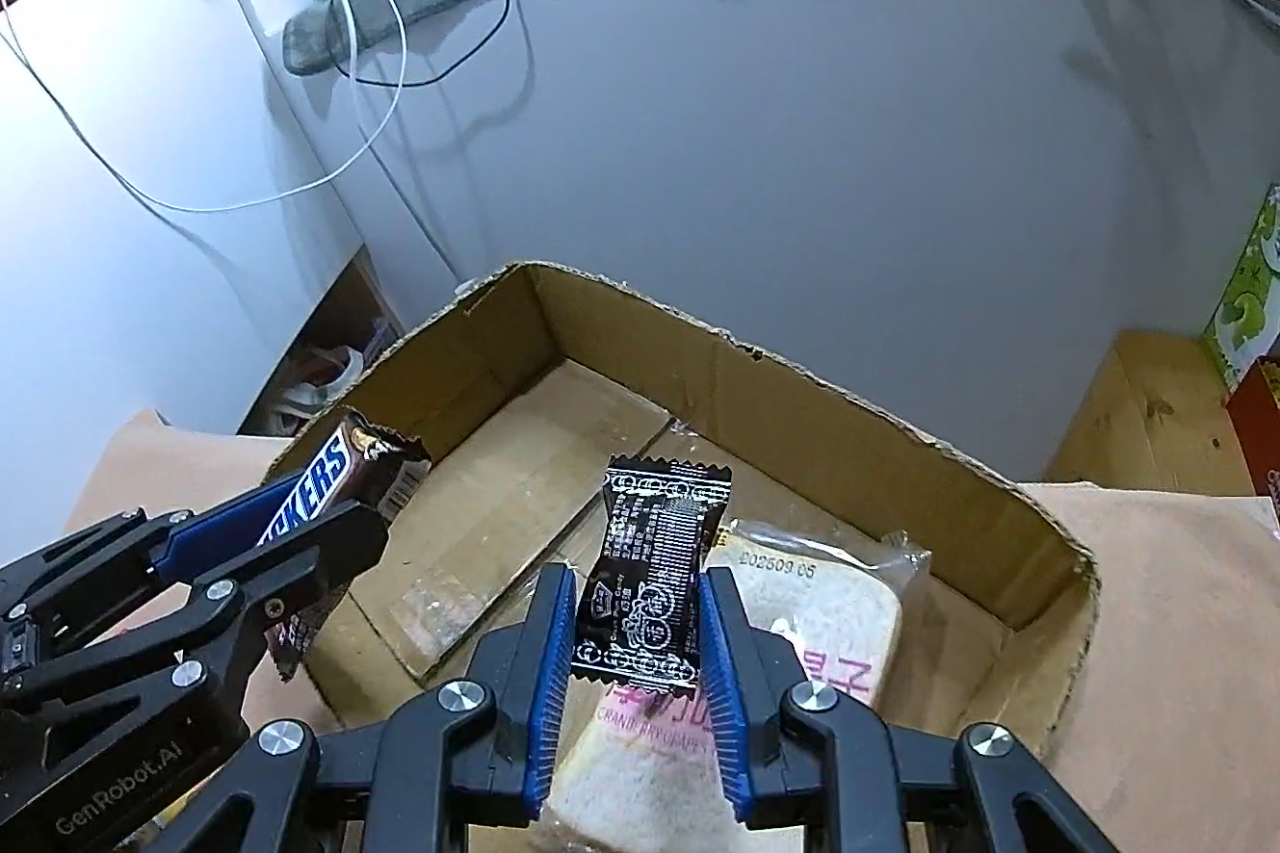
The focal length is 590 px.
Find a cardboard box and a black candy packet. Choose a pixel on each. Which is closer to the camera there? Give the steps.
Cardboard box: at (819, 394), depth ≈ 18.4 cm
Black candy packet: at (660, 567), depth ≈ 11.9 cm
Compare the depths: 11.9 < 18.4
Closer to the camera: black candy packet
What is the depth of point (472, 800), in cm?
6.4
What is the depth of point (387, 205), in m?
0.653
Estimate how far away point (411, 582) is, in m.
0.236
